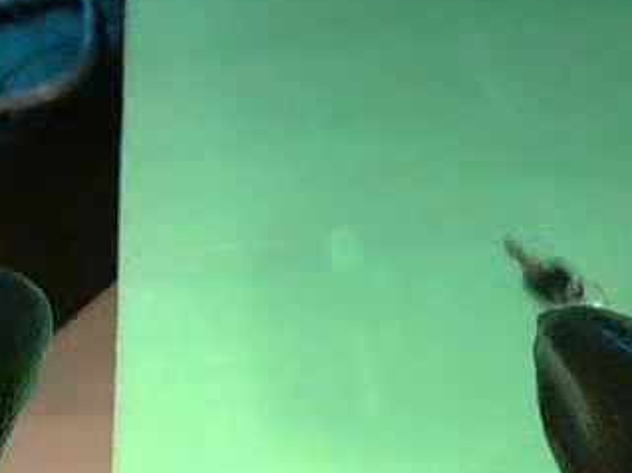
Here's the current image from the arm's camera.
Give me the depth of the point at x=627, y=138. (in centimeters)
Its depth is about 40.8cm.
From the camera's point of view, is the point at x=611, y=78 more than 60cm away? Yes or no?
No
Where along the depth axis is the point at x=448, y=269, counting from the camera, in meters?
Approximately 0.363m.
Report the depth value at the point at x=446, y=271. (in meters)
I'd estimate 0.363m.
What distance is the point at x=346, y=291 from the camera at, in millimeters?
About 358mm from the camera.
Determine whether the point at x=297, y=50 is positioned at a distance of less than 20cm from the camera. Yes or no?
No
